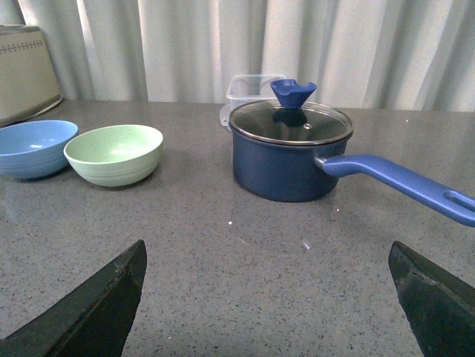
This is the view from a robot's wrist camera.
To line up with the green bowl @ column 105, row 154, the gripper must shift left.
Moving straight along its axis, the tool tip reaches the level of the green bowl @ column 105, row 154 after 13.8 inches.
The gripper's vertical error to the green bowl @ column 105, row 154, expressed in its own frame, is 5.0 inches down.
